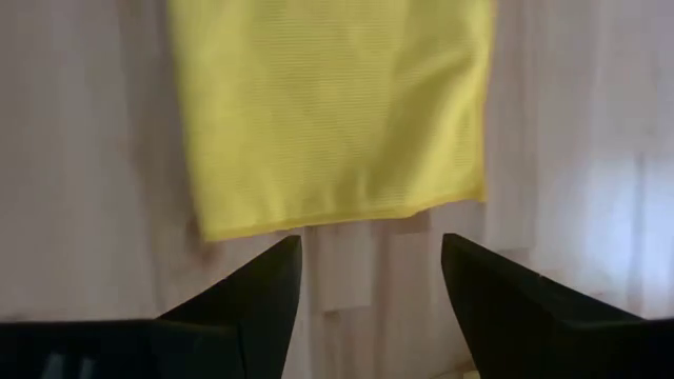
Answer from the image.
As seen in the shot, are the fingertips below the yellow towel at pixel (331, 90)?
Yes.
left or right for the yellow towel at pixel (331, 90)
Left.
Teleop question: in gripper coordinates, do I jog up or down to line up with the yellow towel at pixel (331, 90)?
Up.
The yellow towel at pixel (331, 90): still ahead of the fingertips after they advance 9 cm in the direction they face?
Yes.
